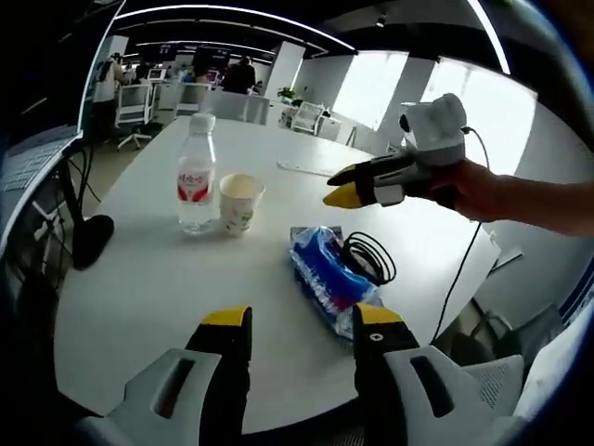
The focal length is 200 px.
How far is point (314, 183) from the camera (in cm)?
56.4
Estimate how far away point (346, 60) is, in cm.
358.2
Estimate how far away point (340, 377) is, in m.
0.172
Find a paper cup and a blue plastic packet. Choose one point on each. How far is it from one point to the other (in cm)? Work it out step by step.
Paper cup: pixel (242, 190), depth ≈ 30.1 cm
Blue plastic packet: pixel (329, 282), depth ≈ 25.5 cm
Gap across the image ≈ 18.6 cm
Depth gap = 30.1 − 25.5 = 4.6 cm
Distance = √(gap across the image² + depth gap²) = √(18.6² + 4.6²) = 19.2 cm
